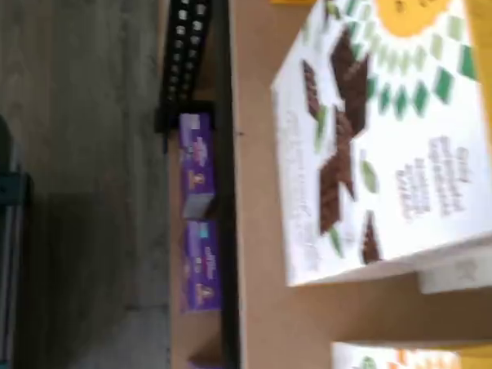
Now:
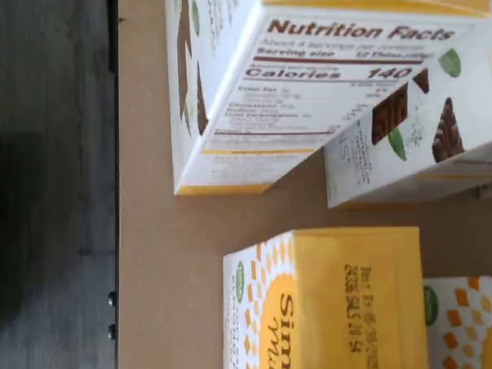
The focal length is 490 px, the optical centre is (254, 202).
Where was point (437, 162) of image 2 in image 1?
out of view
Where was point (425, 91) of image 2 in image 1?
out of view
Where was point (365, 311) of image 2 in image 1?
out of view
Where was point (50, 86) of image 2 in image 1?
[100, 149]
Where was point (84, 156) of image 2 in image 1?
[131, 214]
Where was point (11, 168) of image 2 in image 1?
[63, 227]
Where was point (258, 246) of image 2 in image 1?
[399, 351]
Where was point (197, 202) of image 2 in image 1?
[307, 293]
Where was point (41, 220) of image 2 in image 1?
[90, 277]
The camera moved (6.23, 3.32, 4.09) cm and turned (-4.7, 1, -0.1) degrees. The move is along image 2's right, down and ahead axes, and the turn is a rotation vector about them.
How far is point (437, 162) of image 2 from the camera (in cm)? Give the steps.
Same point in image 1: out of view, so can't triangulate
Estimated depth ≈ 19.5 cm
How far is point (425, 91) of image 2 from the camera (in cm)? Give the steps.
Same point in image 1: out of view, so can't triangulate
Estimated depth ≈ 19.9 cm
